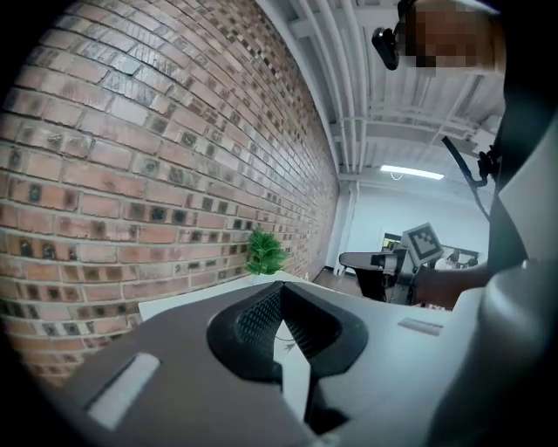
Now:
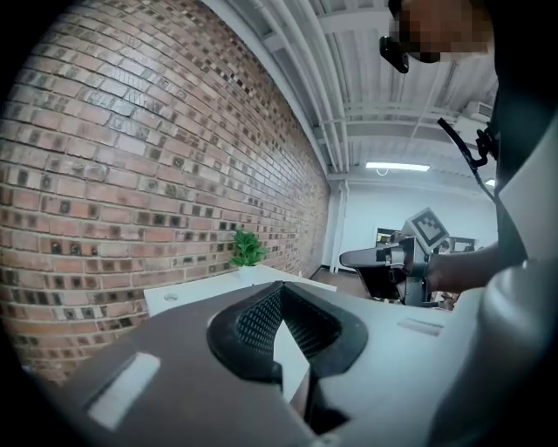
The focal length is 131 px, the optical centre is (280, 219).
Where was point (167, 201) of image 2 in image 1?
[171, 189]
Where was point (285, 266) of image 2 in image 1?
[294, 268]
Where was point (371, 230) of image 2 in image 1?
[378, 235]
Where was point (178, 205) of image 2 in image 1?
[184, 196]
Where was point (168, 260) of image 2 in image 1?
[169, 266]
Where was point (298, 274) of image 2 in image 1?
[305, 276]
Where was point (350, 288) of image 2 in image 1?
[351, 290]
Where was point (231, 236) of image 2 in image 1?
[246, 236]
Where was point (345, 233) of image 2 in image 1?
[351, 236]
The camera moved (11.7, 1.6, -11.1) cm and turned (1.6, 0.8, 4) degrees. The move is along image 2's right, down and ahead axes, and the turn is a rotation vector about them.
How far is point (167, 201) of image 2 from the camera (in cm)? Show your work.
In image 1: (171, 189)
Lens distortion: too large to triangulate
Depth ~ 42.9 cm
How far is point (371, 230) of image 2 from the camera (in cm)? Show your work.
In image 1: (378, 235)
Lens distortion: too large to triangulate
Depth ~ 303.6 cm
